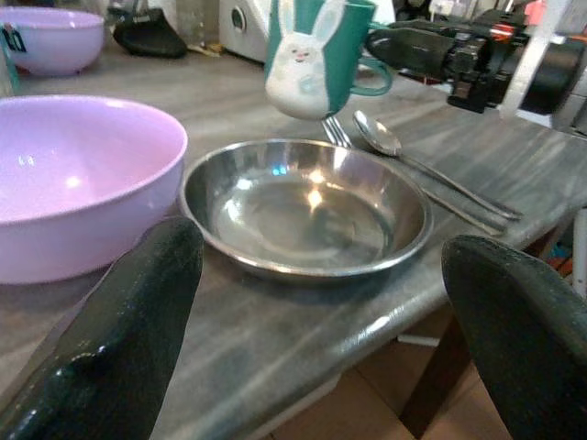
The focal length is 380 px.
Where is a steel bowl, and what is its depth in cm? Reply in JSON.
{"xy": [306, 207], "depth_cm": 27.0}
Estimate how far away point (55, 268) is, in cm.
16.3
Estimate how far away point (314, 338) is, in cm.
18.3
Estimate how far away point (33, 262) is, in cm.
15.4
